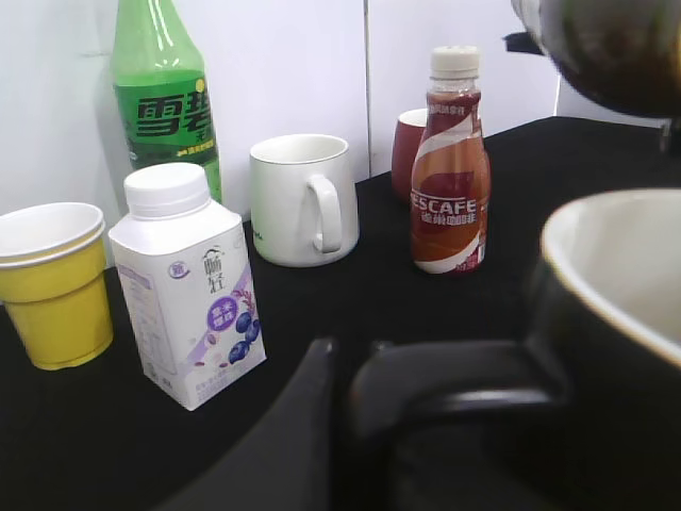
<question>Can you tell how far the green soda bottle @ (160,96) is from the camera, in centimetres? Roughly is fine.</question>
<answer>33 centimetres</answer>
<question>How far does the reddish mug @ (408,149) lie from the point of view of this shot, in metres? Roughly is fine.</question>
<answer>0.48 metres</answer>
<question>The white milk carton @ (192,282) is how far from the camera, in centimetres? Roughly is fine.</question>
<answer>25 centimetres</answer>
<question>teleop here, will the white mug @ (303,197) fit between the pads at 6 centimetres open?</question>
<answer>no</answer>
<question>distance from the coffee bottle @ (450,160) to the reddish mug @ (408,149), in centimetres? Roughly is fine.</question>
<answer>14 centimetres</answer>
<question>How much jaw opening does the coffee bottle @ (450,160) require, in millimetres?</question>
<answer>50 millimetres</answer>
